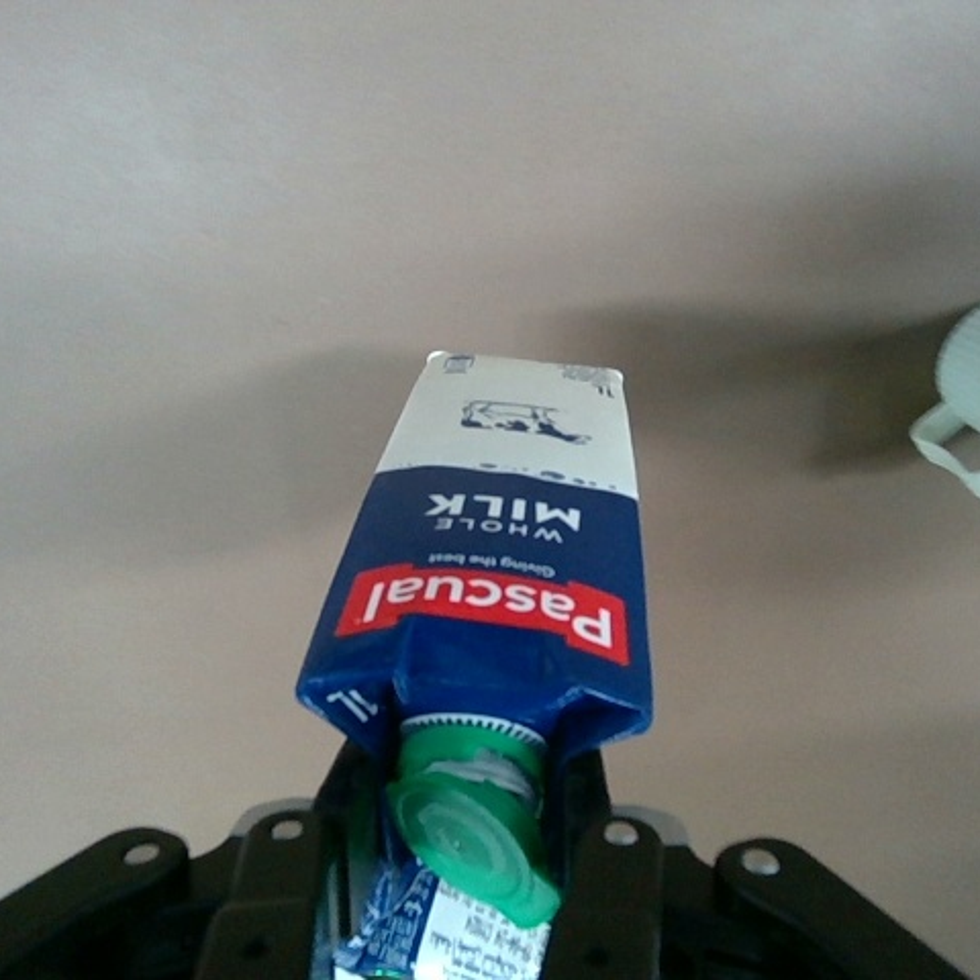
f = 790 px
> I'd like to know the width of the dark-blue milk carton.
About 2.6 in.
